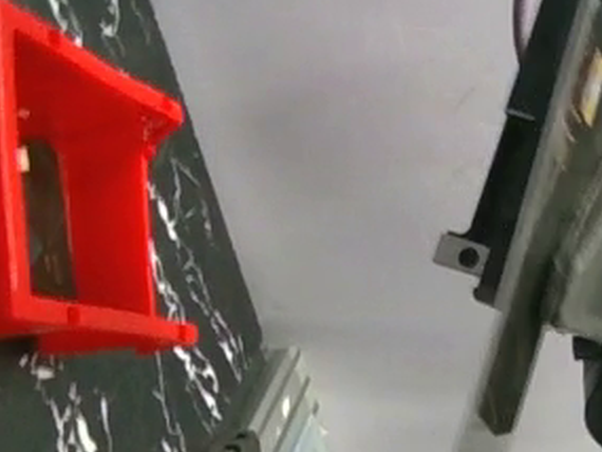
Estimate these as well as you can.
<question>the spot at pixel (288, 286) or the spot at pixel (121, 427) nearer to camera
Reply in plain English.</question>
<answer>Of the two, the spot at pixel (288, 286) and the spot at pixel (121, 427), the one nearest the camera is the spot at pixel (121, 427).</answer>
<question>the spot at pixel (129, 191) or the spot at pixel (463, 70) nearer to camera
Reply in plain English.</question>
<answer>Of the two, the spot at pixel (129, 191) and the spot at pixel (463, 70), the one nearest the camera is the spot at pixel (129, 191).</answer>
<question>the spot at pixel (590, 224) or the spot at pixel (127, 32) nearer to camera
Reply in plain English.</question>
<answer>Of the two, the spot at pixel (590, 224) and the spot at pixel (127, 32), the one nearest the camera is the spot at pixel (590, 224).</answer>
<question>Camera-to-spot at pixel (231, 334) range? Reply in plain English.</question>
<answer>The spot at pixel (231, 334) sits 69 cm from the camera.</answer>
